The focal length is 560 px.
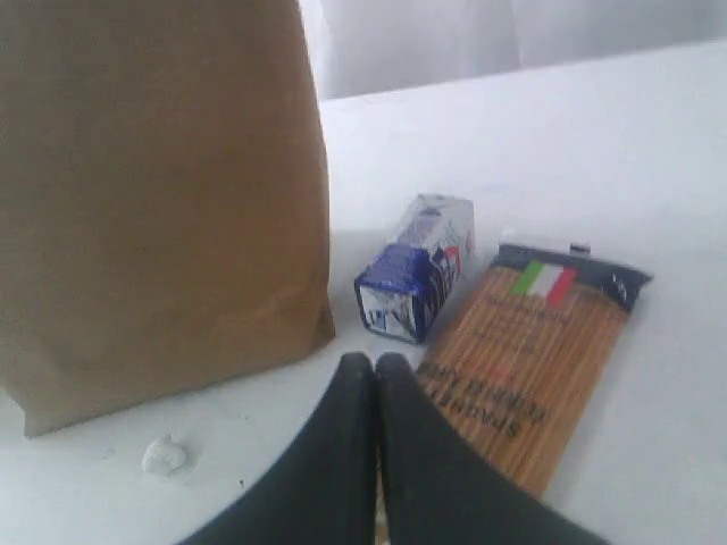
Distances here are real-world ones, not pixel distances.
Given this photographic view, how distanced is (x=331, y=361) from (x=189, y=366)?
8.8 centimetres

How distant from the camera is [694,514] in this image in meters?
0.242

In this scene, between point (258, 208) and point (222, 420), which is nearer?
point (258, 208)

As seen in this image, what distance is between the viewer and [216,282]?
316 mm

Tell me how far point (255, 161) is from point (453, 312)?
0.167m

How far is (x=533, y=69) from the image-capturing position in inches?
25.87

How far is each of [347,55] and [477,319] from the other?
21.80 inches

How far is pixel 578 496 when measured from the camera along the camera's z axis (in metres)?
0.259

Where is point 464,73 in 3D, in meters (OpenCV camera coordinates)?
(0.136, -0.233, 0.748)

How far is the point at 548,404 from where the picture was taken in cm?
27.4

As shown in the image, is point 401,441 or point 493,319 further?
point 493,319

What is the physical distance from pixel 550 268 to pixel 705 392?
104 millimetres

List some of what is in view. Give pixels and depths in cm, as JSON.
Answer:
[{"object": "spaghetti pack", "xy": [528, 353], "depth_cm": 29.8}, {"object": "carton", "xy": [415, 267], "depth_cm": 33.9}]

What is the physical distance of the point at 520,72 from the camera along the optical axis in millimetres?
661

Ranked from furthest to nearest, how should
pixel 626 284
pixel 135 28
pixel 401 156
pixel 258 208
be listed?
pixel 401 156 → pixel 626 284 → pixel 258 208 → pixel 135 28

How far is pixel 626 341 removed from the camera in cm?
32.2

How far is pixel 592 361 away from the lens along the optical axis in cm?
29.6

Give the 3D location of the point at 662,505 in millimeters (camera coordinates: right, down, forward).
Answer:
(132, 113, 248)
